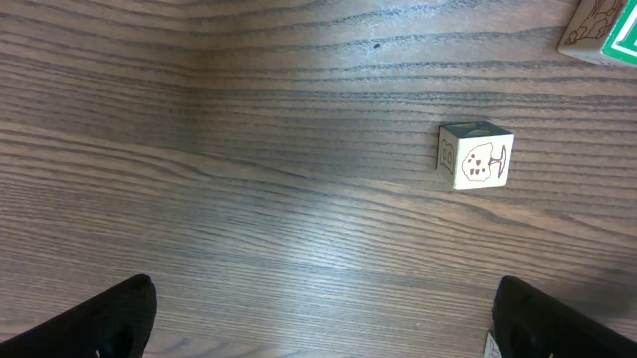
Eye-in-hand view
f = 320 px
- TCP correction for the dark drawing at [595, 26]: 14 centimetres right, then 7 centimetres up
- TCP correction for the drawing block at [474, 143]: 8 centimetres right, then 1 centimetre up
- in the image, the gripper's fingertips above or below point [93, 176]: below
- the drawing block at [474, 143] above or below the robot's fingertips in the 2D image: above
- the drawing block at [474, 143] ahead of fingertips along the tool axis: 9 centimetres
